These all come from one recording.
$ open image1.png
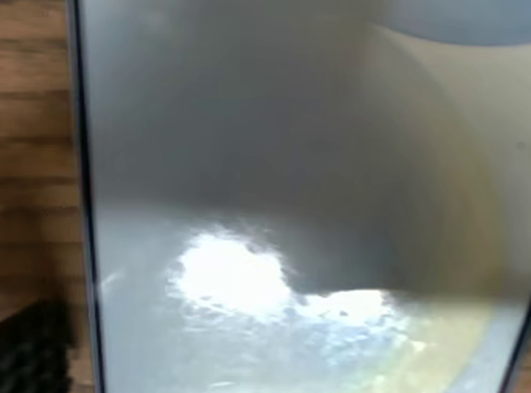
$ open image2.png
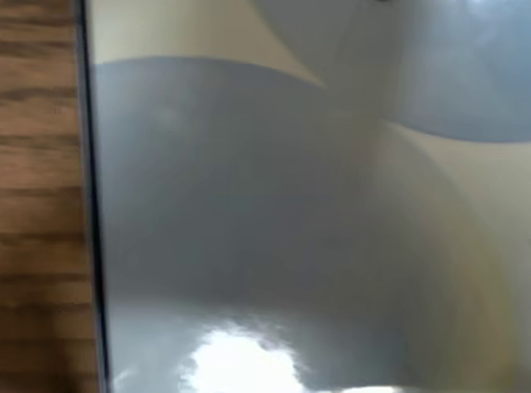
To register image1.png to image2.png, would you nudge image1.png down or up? down
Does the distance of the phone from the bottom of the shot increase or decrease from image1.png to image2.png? decrease
